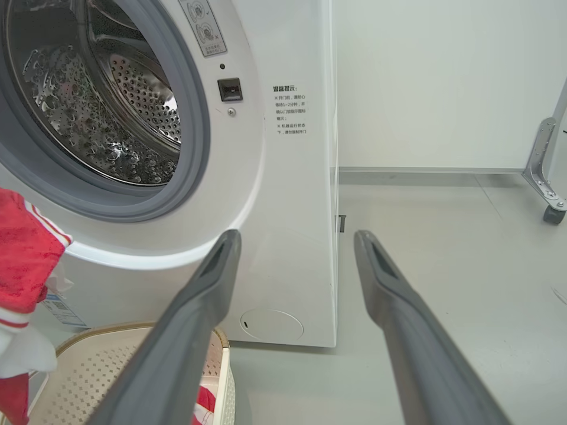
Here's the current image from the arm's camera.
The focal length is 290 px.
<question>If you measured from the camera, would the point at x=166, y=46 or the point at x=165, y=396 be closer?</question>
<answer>the point at x=165, y=396</answer>
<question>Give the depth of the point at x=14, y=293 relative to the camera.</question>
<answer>~18.1 centimetres</answer>
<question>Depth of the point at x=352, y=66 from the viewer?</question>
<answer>~76.8 centimetres</answer>
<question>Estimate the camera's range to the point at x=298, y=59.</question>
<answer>~25.3 centimetres</answer>
